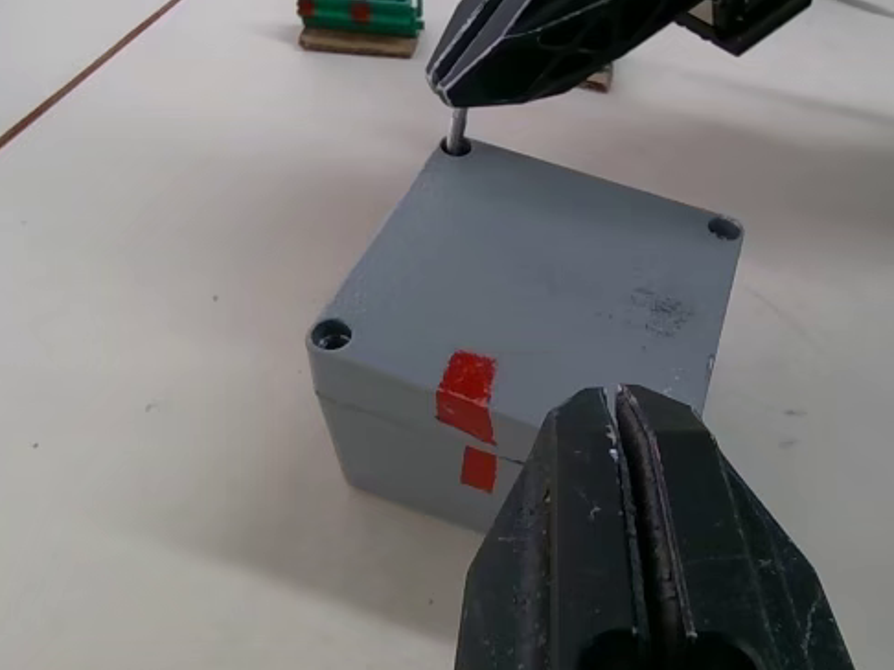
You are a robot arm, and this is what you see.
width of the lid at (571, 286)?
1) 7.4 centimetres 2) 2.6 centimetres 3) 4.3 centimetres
1) 7.4 centimetres
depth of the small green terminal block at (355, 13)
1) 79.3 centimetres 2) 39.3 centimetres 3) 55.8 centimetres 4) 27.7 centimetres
4) 27.7 centimetres
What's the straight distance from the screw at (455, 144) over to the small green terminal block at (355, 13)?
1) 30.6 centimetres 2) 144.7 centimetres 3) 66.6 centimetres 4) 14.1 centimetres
4) 14.1 centimetres
